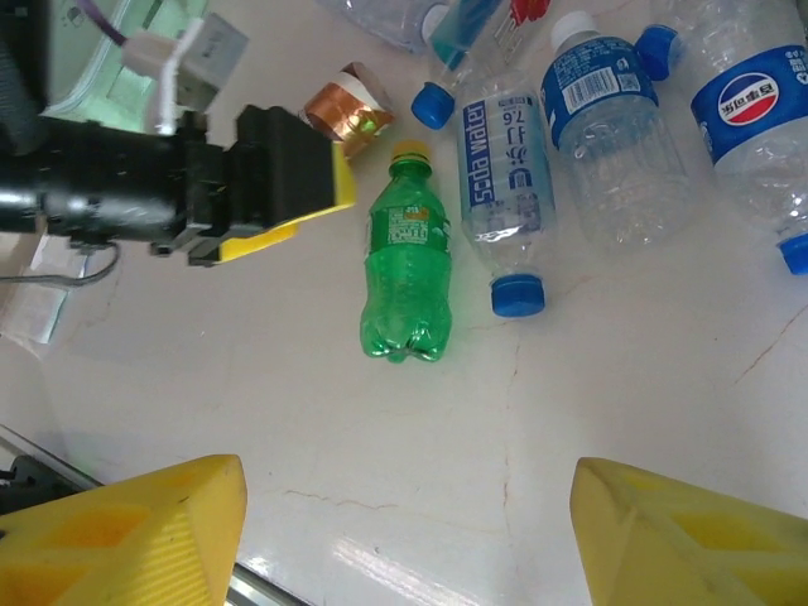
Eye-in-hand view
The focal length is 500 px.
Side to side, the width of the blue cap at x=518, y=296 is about 3 centimetres.
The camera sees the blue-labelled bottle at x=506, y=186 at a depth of 30 centimetres.
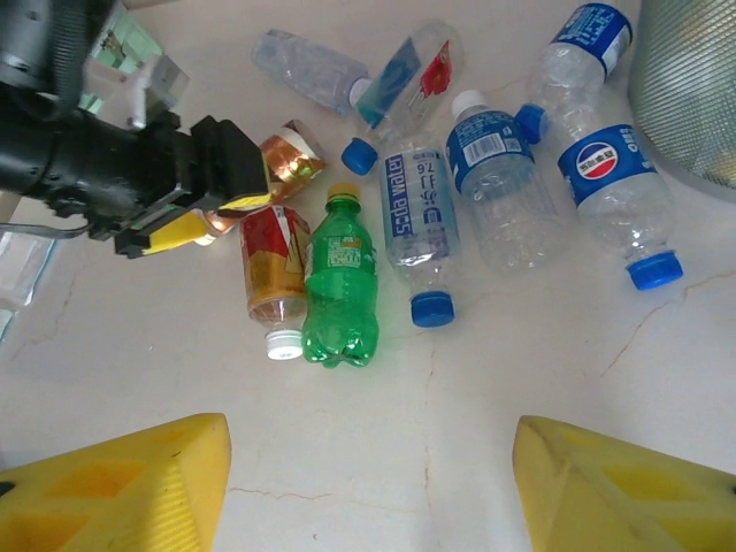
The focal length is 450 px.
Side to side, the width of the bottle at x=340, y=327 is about 6 centimetres.
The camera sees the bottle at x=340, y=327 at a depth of 34 centimetres.
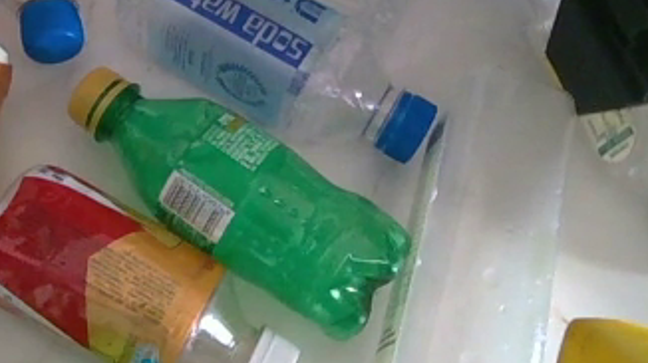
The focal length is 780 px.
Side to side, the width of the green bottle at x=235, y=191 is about 5 centimetres.
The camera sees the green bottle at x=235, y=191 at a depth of 32 centimetres.
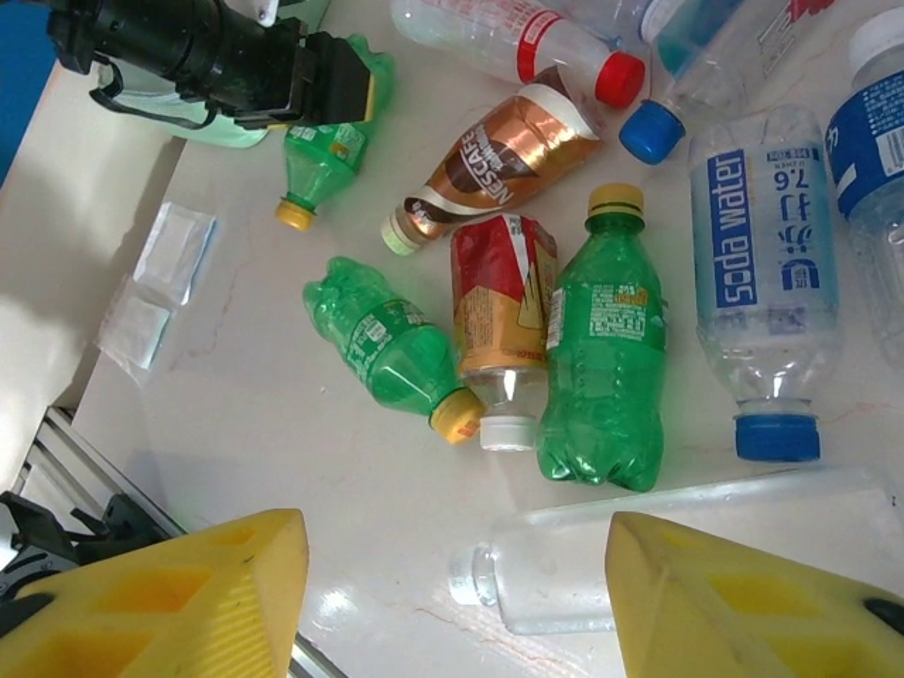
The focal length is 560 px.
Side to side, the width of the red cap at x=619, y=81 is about 3 centimetres.
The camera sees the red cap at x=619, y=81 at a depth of 34 centimetres.
